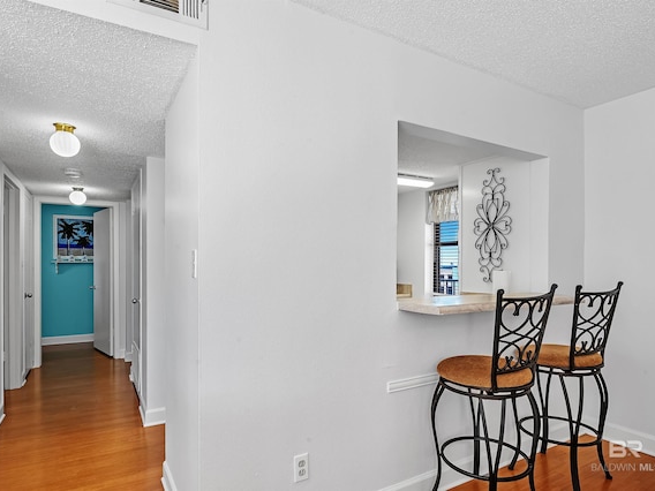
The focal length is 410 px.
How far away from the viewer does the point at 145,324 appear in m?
3.40

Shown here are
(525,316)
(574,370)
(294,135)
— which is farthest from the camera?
(525,316)

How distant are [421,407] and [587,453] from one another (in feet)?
4.95

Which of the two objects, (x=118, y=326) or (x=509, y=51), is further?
(x=118, y=326)

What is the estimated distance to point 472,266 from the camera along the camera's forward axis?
376 cm

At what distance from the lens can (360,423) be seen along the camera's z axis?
2054mm

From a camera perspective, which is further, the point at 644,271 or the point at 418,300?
the point at 644,271

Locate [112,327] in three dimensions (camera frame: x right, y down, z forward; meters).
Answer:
(-3.01, 1.15, 5.62)

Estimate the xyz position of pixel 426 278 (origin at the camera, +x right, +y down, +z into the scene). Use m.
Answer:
(1.39, 0.46, 5.77)

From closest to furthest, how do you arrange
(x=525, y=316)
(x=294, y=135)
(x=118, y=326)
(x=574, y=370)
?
(x=294, y=135)
(x=574, y=370)
(x=525, y=316)
(x=118, y=326)

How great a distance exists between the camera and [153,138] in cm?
294

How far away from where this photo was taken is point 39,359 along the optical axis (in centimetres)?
517

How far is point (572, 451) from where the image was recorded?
2.30 metres

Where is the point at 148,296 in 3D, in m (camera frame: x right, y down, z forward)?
(-1.49, 0.43, 3.34)

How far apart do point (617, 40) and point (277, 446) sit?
2.72 meters

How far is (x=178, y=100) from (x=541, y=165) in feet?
8.24

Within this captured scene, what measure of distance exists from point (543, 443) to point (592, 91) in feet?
7.99

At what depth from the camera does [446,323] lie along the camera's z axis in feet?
7.87

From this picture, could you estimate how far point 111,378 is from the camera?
4617 millimetres

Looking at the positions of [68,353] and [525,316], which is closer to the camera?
[525,316]

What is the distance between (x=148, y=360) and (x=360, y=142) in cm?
255

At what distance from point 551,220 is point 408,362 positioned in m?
1.60

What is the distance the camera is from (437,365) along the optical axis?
223cm
